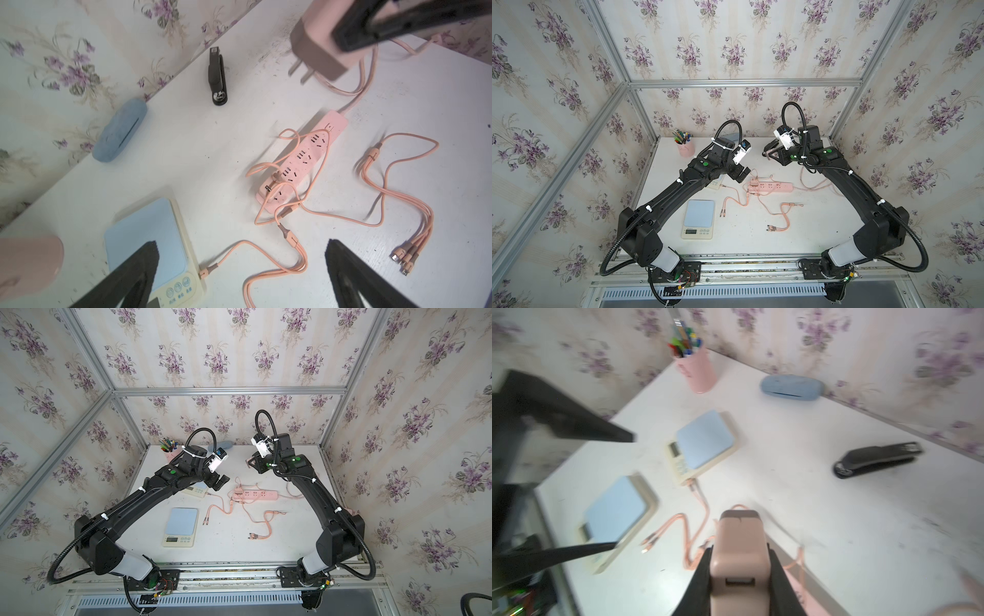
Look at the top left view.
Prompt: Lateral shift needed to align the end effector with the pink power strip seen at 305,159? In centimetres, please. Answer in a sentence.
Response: I need to move sideways to line up with the pink power strip seen at 305,159, and the move is 11.7 centimetres right.

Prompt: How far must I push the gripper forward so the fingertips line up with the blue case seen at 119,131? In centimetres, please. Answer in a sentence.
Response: Measured along the approach axis, the fingertips are short of the blue case seen at 119,131 by 30.3 centimetres.

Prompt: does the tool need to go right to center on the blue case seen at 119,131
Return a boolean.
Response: False

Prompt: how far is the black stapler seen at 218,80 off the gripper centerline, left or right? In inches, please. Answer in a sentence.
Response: In the left-right direction, the black stapler seen at 218,80 is displaced from the claw by 2.1 inches left.

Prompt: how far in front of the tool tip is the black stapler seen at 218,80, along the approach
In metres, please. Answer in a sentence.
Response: The fingertips would draw even with the black stapler seen at 218,80 after a forward move of 0.335 metres.

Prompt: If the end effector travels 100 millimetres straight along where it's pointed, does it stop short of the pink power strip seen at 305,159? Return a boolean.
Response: True

